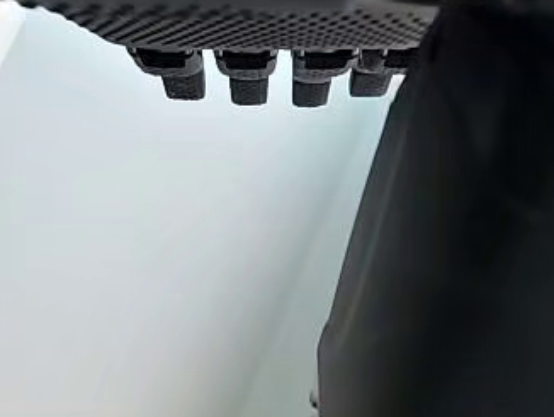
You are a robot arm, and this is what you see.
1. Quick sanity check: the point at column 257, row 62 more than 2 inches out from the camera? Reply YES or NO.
YES
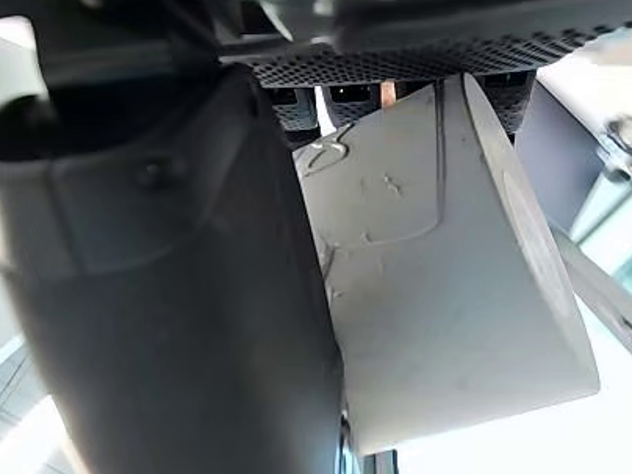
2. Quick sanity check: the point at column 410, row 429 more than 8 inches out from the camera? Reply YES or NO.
NO
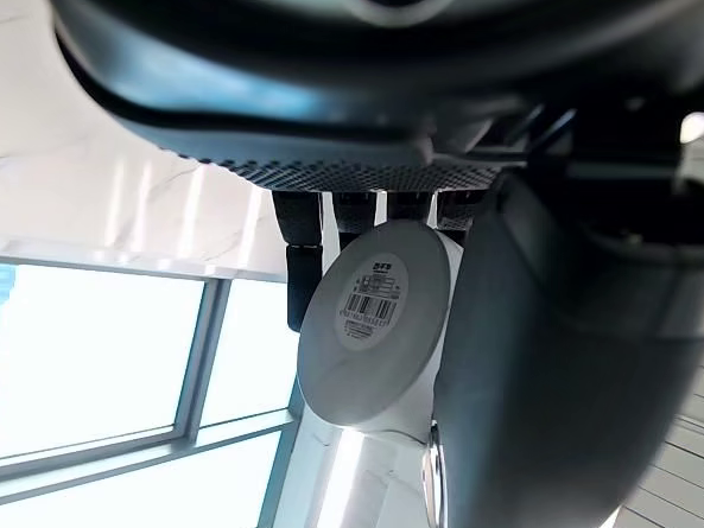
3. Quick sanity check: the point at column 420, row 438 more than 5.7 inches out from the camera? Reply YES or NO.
NO
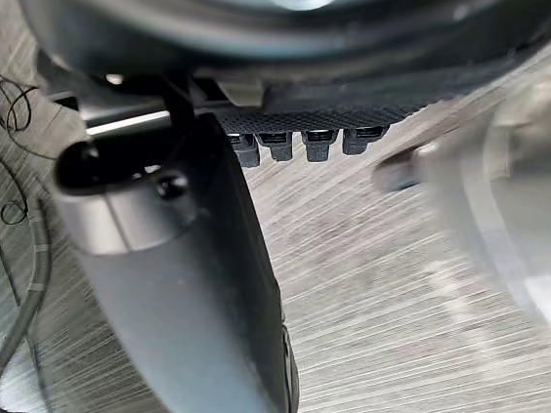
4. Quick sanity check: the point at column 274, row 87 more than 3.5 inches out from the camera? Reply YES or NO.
NO
